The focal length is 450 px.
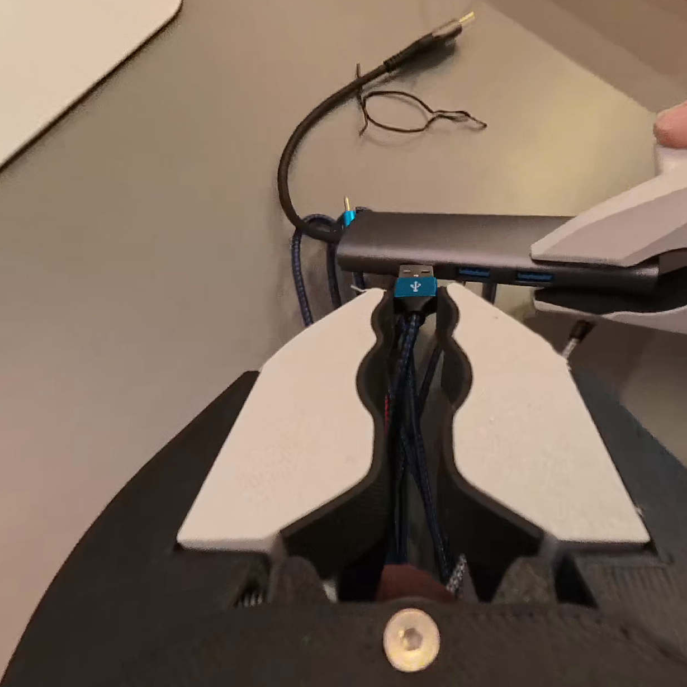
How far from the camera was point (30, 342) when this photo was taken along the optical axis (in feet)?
0.613

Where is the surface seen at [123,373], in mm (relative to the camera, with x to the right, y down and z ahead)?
(-79, 10, 185)

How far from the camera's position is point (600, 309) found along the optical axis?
132mm

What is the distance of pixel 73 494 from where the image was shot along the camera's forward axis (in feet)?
0.569

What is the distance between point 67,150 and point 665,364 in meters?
0.288

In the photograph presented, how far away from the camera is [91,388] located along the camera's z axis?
18.3cm

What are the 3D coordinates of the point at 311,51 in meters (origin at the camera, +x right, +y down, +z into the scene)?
(-0.014, -0.153, 0.235)

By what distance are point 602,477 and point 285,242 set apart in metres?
0.166

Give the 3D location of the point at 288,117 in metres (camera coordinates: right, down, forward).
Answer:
(-0.024, -0.111, 0.222)

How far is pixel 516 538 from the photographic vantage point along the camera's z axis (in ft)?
0.203

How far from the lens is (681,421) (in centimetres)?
19.1

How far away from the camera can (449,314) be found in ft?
0.363

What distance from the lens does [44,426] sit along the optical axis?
0.179m

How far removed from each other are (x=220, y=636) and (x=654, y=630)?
0.050 meters

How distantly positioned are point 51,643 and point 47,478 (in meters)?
0.132

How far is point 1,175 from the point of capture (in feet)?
0.671
